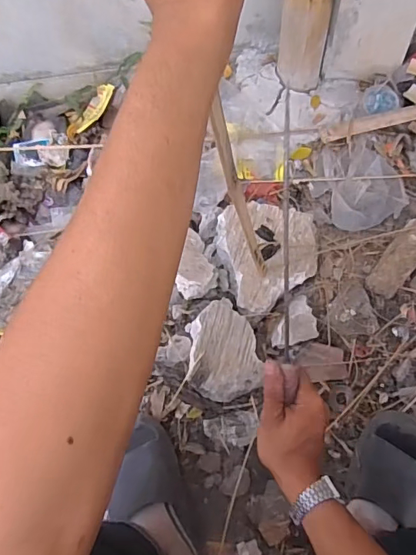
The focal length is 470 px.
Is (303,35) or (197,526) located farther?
(303,35)

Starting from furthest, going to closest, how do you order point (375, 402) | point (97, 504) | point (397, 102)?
point (397, 102) > point (375, 402) > point (97, 504)

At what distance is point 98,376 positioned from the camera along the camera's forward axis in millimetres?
224

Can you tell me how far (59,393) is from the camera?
8.49 inches

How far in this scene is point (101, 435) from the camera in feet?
0.766

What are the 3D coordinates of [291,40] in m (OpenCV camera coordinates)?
(0.160, -0.457, 0.906)

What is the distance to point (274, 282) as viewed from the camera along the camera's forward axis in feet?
2.804

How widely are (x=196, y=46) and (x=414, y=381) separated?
70.9cm

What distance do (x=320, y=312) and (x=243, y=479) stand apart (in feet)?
1.045

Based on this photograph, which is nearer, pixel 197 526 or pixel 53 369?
pixel 53 369

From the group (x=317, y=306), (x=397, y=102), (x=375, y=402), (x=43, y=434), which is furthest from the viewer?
(x=397, y=102)

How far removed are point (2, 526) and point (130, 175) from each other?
0.165 meters

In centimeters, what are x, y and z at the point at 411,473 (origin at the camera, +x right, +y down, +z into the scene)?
(29.4, 28.3, 67.5)

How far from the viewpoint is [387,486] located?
67.2 centimetres

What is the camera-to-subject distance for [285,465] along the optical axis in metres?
0.495

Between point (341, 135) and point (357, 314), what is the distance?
37.7cm

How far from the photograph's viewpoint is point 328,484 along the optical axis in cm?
47.6

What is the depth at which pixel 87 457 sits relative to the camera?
22.9cm

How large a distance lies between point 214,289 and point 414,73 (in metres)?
0.637

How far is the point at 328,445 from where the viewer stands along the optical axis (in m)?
0.759

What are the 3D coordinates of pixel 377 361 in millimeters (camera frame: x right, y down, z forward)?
(290, 144, 802)

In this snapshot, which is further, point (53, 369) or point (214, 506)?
point (214, 506)

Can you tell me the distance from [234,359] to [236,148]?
0.446 metres
